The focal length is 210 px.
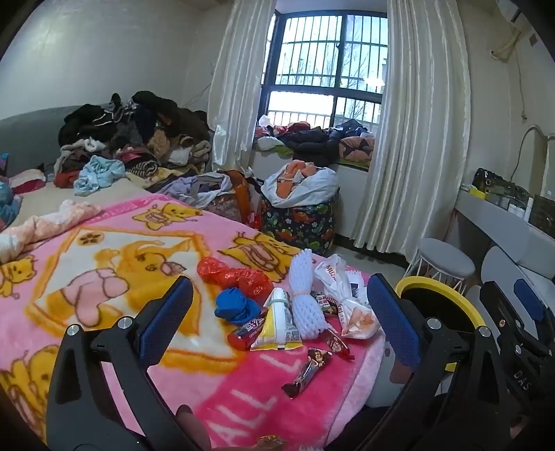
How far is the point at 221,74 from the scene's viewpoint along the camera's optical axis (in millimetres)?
1648

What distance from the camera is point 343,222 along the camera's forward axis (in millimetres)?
1622

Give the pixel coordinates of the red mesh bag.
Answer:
(236, 276)

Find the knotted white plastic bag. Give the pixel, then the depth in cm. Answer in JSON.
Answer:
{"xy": [342, 295], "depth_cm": 33.7}

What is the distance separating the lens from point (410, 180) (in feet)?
3.976

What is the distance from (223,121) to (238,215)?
0.899 metres

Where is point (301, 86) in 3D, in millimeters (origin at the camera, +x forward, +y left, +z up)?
(2171, -279, 1584)

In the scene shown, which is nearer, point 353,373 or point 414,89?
point 353,373

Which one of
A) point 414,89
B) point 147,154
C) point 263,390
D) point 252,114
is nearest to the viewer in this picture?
point 263,390

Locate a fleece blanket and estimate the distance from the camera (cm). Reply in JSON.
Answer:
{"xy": [104, 264], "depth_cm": 35.4}

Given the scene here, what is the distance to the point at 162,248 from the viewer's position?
44.8 cm

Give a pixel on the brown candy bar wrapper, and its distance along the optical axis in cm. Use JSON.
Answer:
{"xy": [307, 371], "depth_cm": 21.2}

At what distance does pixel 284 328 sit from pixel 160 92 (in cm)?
270.8

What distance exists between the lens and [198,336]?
0.257 m

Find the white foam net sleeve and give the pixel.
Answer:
(307, 298)

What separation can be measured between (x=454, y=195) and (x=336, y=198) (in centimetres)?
86.2

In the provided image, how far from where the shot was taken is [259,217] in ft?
5.804

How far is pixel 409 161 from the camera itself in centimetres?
117.3

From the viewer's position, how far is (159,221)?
23.03 inches

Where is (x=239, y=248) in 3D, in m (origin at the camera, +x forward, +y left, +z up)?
(0.470, 0.085, -0.063)

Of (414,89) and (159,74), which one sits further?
(159,74)

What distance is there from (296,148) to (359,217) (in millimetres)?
725
